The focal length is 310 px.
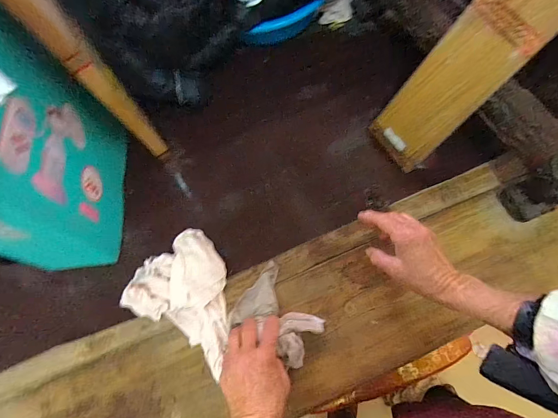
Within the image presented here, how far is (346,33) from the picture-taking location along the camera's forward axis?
2.289ft

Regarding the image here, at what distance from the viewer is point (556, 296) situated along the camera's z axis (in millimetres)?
279

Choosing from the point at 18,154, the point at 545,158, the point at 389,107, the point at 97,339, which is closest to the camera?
the point at 18,154

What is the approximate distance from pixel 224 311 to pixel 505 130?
48.8 centimetres

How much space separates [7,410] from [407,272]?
56.8cm

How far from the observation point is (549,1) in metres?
0.336

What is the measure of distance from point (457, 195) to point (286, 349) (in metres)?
0.383

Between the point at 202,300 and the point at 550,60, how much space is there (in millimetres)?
558

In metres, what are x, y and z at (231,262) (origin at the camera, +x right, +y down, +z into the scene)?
(-0.080, 0.092, 0.533)

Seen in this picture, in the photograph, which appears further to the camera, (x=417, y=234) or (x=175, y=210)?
(x=175, y=210)

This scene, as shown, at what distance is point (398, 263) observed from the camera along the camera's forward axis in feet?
1.245

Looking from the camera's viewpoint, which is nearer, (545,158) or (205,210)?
(545,158)

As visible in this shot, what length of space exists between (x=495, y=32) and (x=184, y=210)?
20.13 inches

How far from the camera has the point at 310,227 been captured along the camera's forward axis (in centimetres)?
55.6

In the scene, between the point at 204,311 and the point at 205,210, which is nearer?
the point at 204,311

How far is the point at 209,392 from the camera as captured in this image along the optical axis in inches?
16.83

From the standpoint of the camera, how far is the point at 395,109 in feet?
1.696

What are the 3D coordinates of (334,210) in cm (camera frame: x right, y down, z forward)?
(9.8, 0.4, 55.3)

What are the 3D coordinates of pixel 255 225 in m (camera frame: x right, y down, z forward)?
(-0.042, 0.029, 0.567)

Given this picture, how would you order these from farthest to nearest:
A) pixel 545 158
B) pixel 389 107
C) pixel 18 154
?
pixel 389 107 > pixel 545 158 > pixel 18 154

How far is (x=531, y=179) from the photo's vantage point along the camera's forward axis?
44.7 cm

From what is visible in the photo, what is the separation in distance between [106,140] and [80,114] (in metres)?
0.063

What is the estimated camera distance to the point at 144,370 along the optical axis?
44.0 cm
